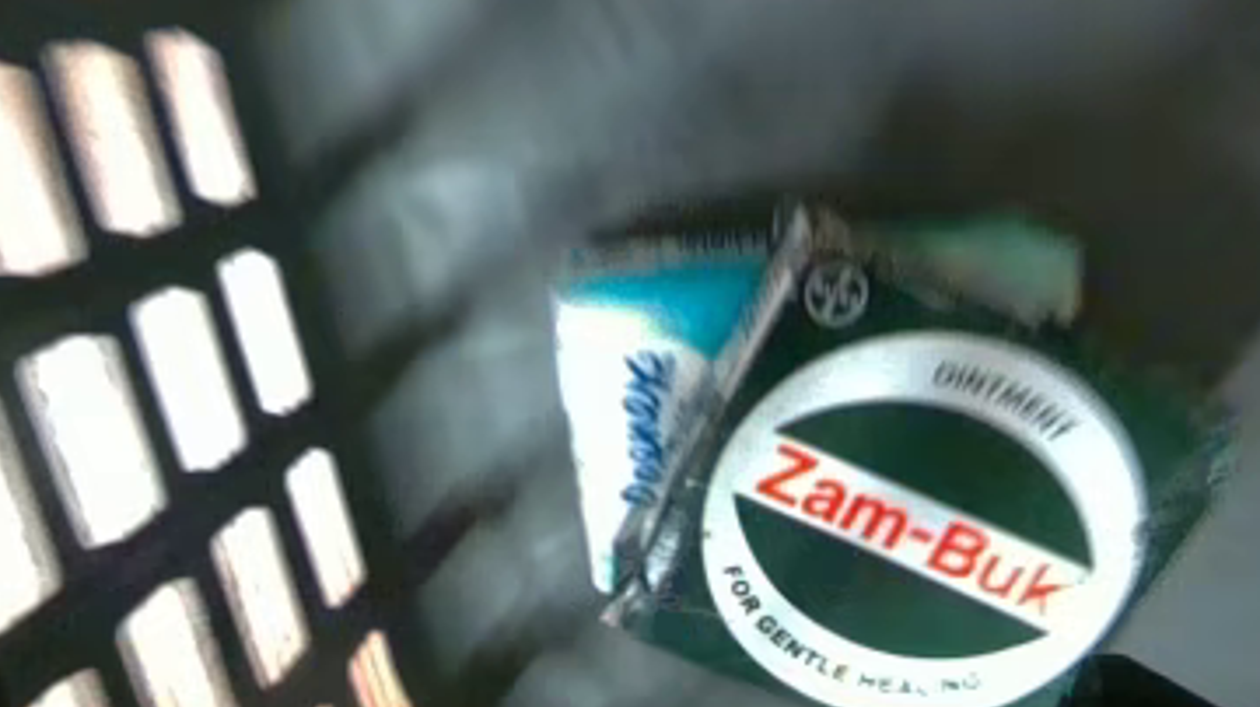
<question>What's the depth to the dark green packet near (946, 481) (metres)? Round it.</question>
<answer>approx. 0.15 metres</answer>
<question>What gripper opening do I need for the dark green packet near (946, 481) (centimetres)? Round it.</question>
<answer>approx. 6 centimetres</answer>
